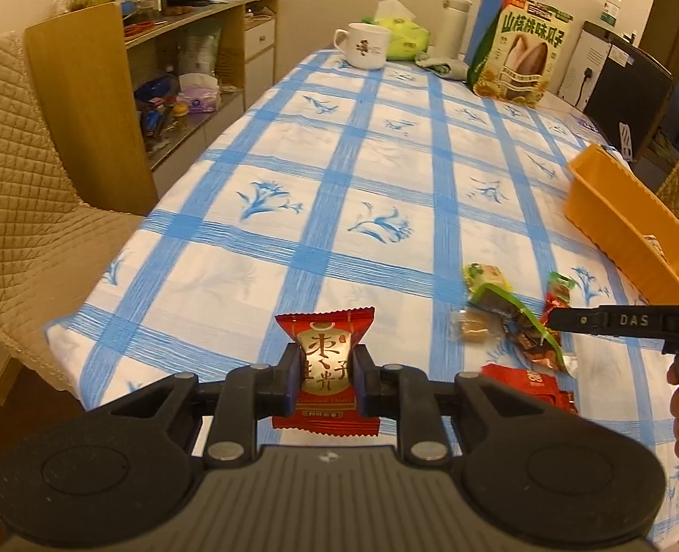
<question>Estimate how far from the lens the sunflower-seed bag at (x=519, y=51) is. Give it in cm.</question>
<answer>51.0 cm</answer>
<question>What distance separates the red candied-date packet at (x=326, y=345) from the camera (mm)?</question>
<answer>148 mm</answer>
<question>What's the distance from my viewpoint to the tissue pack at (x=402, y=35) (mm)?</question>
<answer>613 mm</answer>
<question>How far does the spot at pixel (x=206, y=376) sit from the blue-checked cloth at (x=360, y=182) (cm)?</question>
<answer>24.4 cm</answer>
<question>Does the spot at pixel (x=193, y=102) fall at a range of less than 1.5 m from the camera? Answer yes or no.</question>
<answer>yes</answer>
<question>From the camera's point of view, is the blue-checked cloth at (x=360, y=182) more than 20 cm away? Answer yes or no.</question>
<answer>yes</answer>
